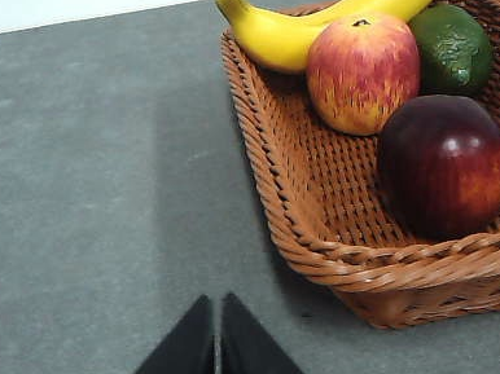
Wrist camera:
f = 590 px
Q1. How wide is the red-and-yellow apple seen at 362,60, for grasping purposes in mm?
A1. That'd be about 67 millimeters.

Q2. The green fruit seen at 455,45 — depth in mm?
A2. About 368 millimeters.

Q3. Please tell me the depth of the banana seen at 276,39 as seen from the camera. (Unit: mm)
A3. About 392 millimeters from the camera.

